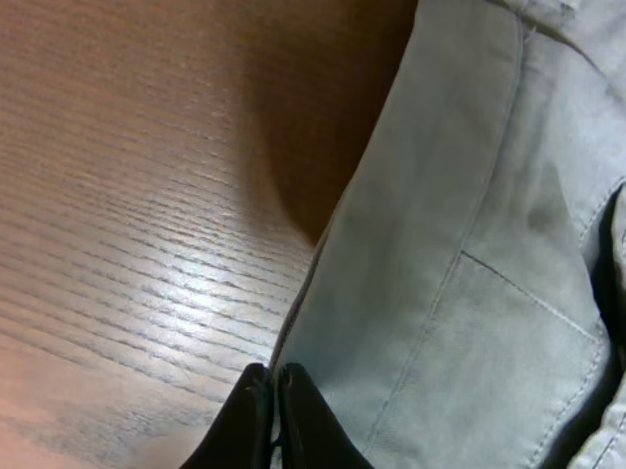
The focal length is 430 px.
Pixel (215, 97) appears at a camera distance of 153mm.
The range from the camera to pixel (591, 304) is 186mm.
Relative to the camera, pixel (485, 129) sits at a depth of 161mm.
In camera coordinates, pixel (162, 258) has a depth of 166mm.
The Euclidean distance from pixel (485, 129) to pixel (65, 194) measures 161mm.
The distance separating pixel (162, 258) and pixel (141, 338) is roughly 37mm.
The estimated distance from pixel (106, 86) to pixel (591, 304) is 212mm.
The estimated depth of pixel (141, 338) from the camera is 172mm.
